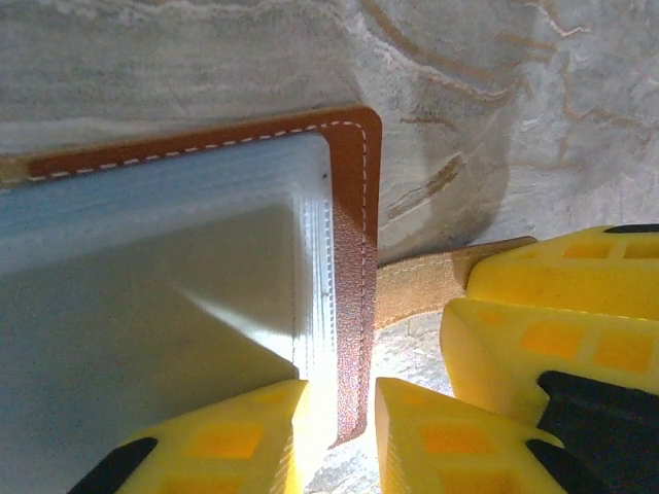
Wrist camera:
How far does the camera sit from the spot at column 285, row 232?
2.9 inches
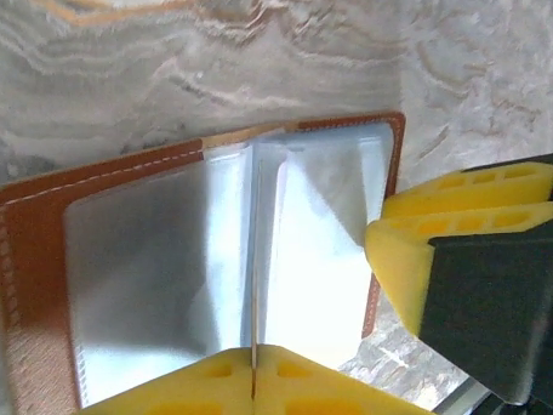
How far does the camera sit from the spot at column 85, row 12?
4.0 inches
